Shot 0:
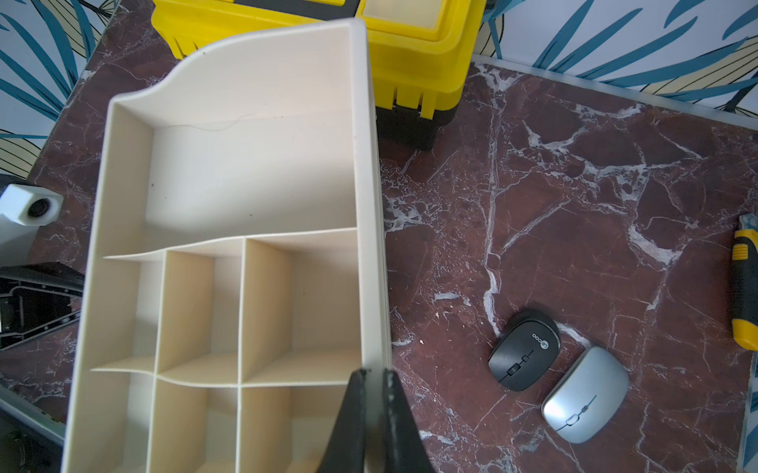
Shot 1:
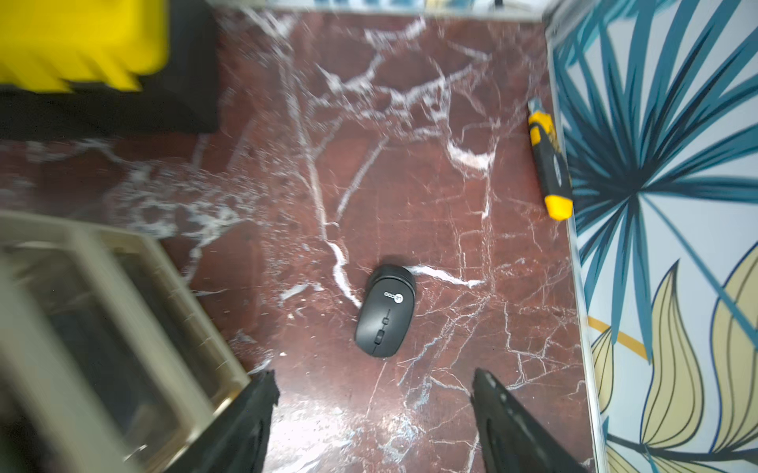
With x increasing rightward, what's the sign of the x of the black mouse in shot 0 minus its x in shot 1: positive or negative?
positive

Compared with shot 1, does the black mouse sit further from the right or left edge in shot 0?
left

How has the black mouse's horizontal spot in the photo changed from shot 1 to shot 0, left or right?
right

